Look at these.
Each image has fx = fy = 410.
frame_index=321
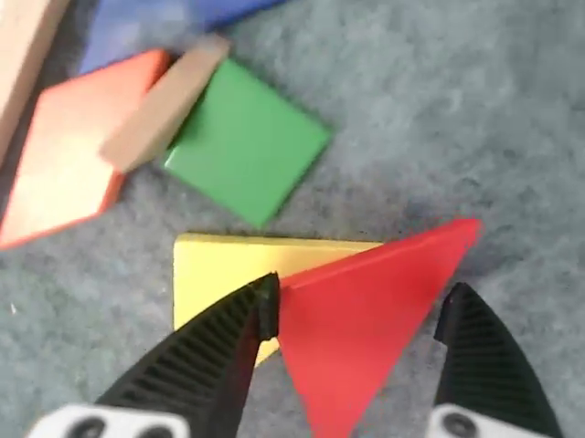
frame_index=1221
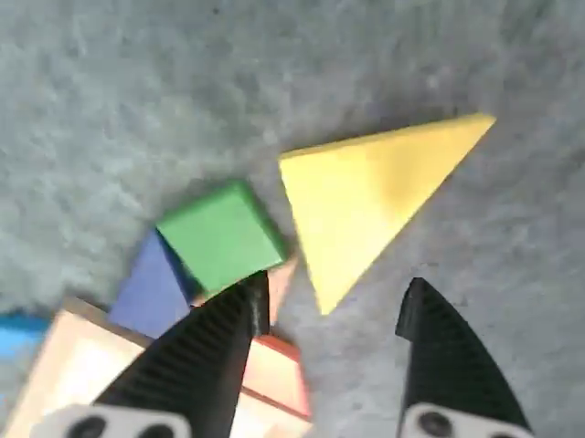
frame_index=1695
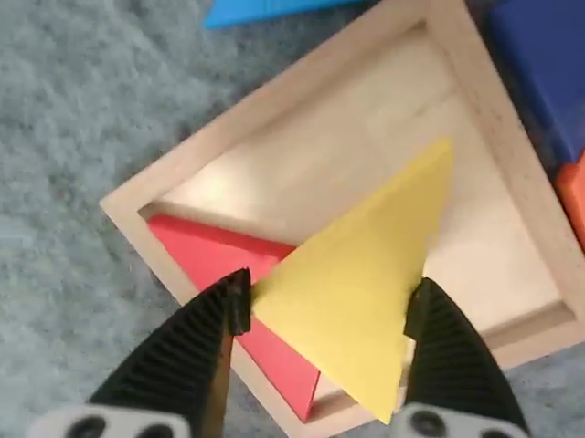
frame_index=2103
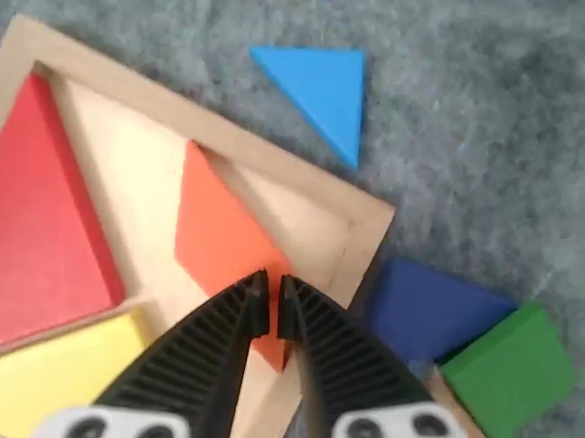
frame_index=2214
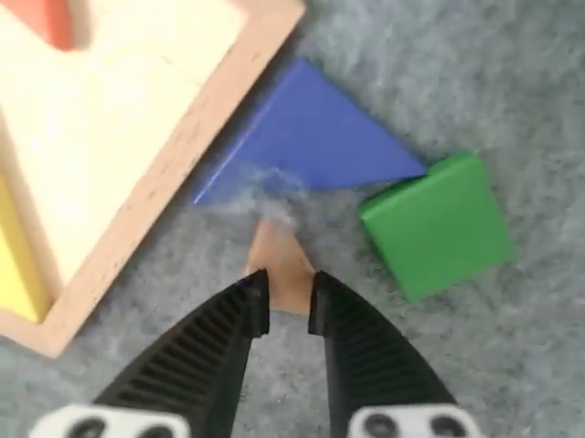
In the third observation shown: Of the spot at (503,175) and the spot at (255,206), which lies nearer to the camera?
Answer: The spot at (503,175).
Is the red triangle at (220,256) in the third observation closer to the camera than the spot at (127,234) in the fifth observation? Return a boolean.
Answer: False
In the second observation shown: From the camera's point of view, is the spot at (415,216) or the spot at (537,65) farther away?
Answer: The spot at (415,216).
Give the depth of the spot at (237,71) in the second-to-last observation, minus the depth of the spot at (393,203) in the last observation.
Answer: 2.0 centimeters.
